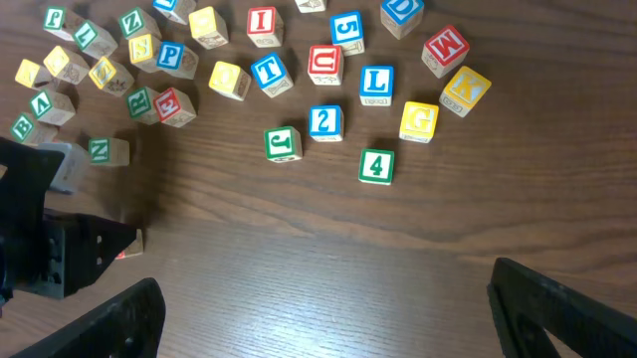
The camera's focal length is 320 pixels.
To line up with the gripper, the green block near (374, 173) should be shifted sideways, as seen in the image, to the left.
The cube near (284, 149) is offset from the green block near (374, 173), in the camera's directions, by 9 centimetres left, 2 centimetres up and 2 centimetres forward.
